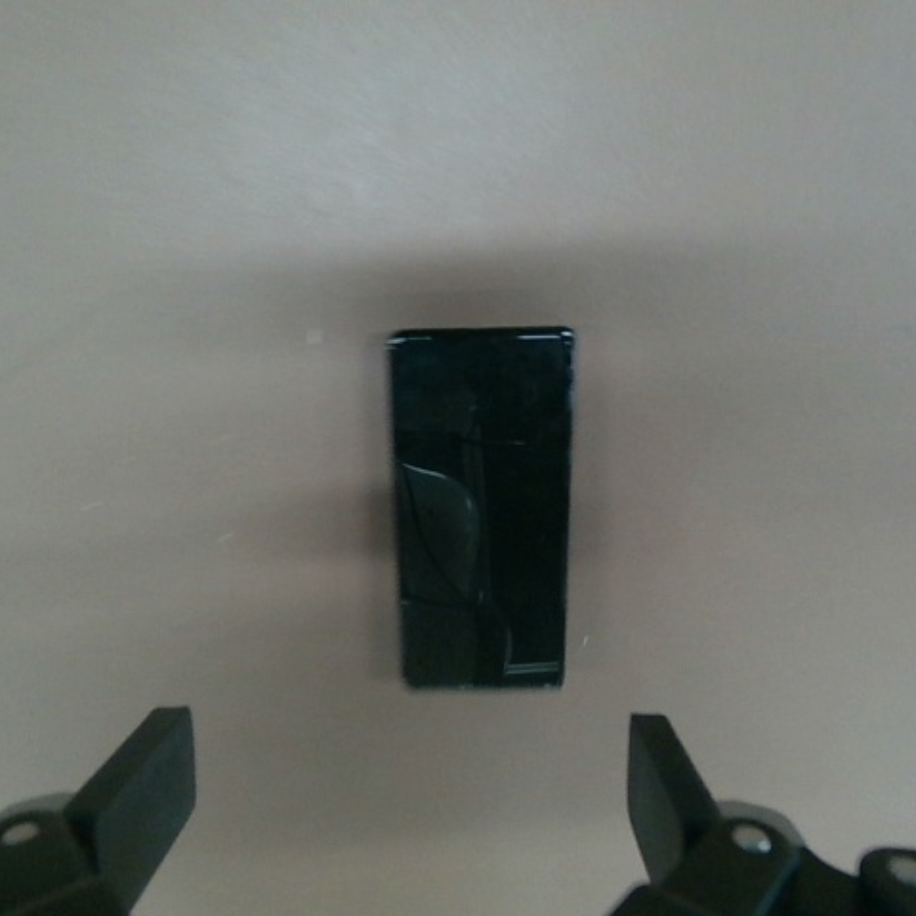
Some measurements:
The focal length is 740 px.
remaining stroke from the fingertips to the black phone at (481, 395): 12.5 centimeters
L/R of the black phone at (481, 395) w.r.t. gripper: Right
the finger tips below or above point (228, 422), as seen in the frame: Below
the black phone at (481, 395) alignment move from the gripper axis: 1.8 centimeters right; 7.0 centimeters up
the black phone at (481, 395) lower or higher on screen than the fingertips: Higher
